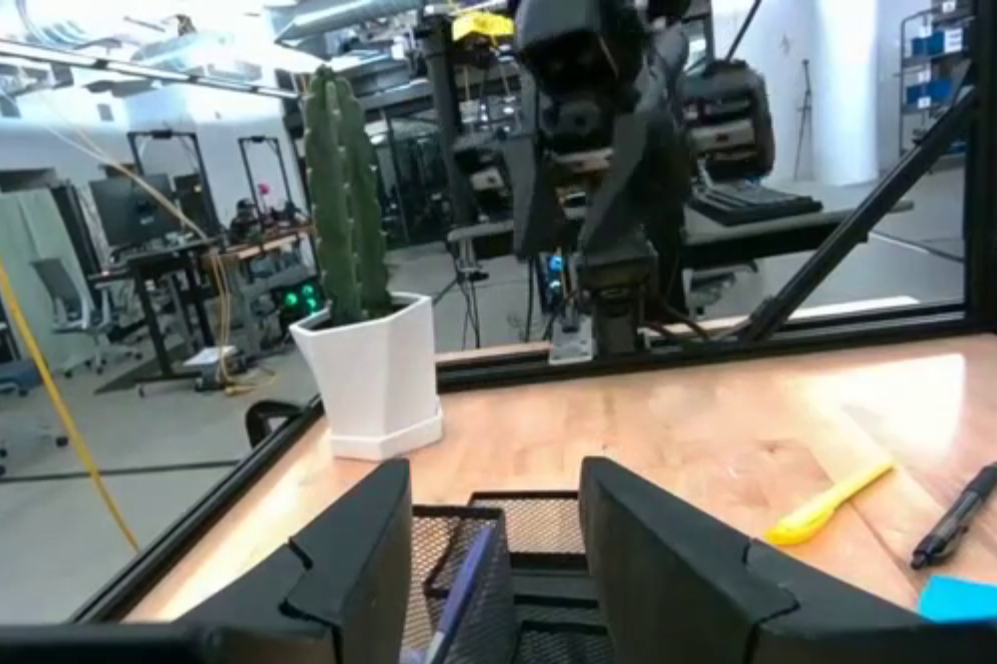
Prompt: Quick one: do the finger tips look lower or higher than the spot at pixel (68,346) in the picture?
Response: The finger tips are lower in the picture.

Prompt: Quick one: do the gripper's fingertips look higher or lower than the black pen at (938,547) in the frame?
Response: The gripper's fingertips are higher in the frame.

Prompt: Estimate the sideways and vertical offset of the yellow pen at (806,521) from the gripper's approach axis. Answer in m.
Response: You'd move 0.226 m right and 0.175 m down.

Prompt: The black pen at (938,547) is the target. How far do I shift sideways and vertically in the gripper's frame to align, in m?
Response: Shift 0.271 m right and 0.160 m down.

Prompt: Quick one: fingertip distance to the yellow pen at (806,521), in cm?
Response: I estimate 38.2 cm.

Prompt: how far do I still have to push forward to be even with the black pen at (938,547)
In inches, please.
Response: 8.1 in from the fingertips.

